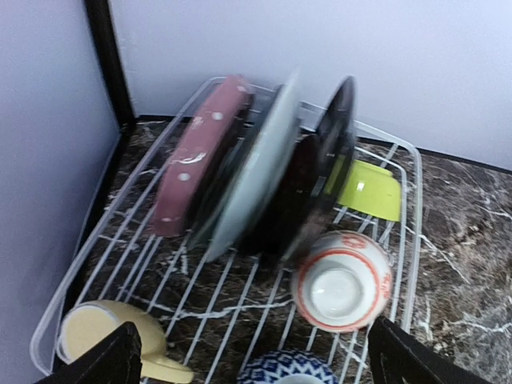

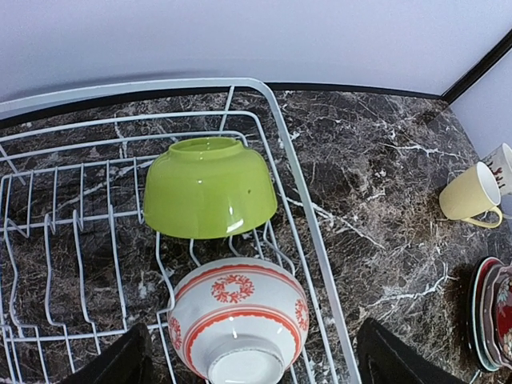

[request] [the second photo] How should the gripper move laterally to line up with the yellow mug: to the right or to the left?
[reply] Right.
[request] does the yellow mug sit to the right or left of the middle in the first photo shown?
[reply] Left.
